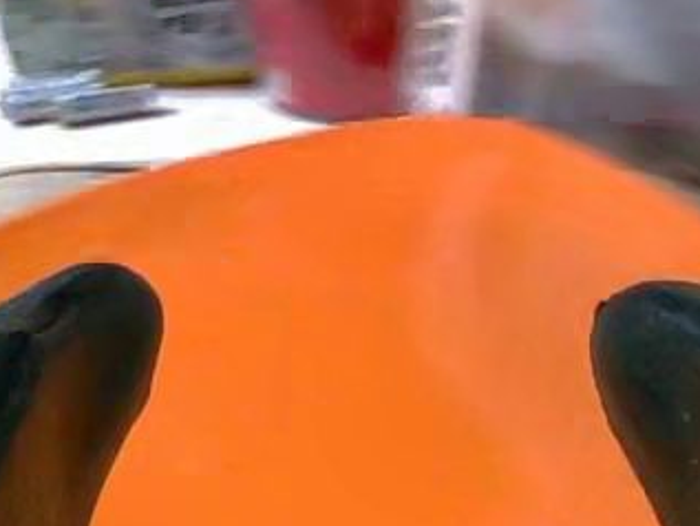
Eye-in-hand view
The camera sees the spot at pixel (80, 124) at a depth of 40.0 centimetres.
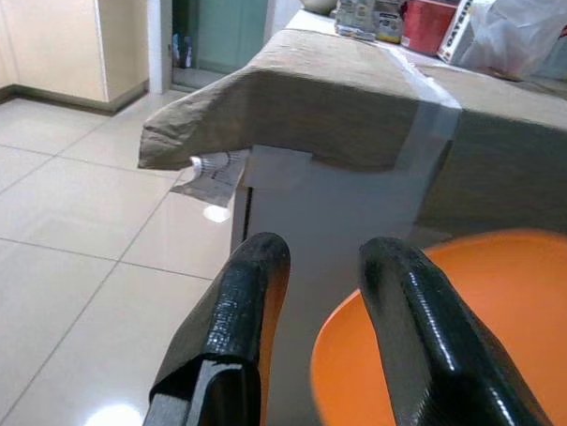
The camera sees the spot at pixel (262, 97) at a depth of 38.0 centimetres.
